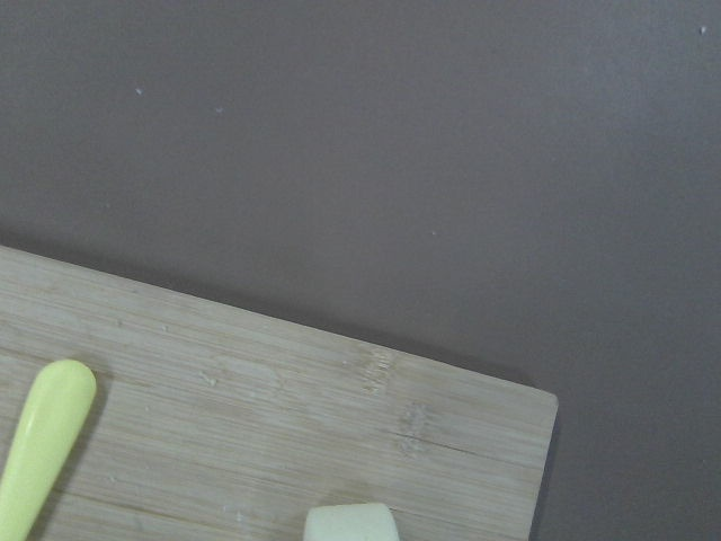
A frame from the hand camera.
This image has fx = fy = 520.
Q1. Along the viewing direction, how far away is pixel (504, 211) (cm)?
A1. 25.3 centimeters

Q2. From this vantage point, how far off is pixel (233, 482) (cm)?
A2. 21.0 centimeters

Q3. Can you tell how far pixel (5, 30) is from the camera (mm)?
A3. 227 millimeters

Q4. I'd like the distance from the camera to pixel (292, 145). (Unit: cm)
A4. 24.1 centimeters

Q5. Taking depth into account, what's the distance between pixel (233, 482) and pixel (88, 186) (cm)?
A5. 14.0 centimeters

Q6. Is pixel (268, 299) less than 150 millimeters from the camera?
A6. no

